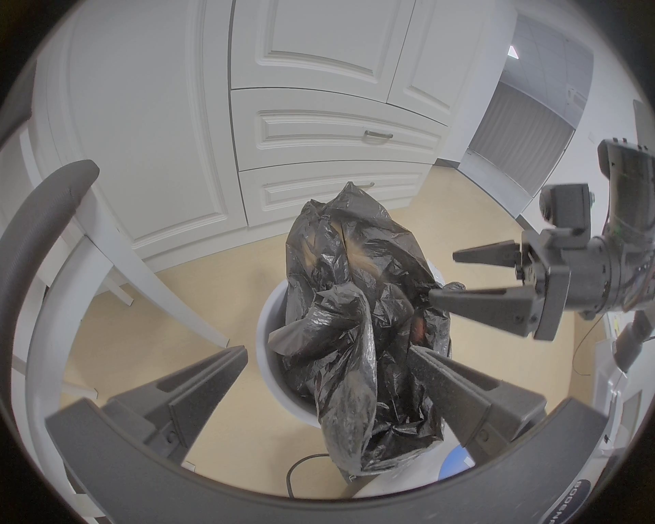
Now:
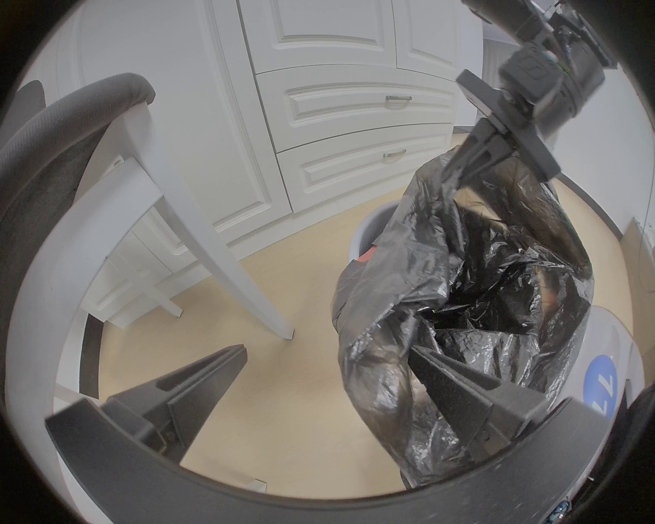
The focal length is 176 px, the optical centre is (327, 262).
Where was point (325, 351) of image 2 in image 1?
[252, 363]
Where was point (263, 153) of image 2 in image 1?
[226, 169]
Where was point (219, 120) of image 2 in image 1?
[186, 132]
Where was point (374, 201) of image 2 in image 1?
hidden
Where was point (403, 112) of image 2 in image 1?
[380, 148]
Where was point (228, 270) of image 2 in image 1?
[167, 305]
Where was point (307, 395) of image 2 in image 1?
[232, 397]
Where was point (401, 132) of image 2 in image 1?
[373, 167]
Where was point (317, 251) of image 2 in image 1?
[264, 267]
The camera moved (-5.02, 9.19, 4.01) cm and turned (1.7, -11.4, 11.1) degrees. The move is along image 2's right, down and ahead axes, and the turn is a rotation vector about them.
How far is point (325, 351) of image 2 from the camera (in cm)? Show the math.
In image 1: (252, 363)
Lens distortion: too large to triangulate
Depth by eye: about 34.2 cm
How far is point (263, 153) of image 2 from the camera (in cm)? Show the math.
In image 1: (226, 169)
Lens distortion: too large to triangulate
Depth by eye: about 35.7 cm
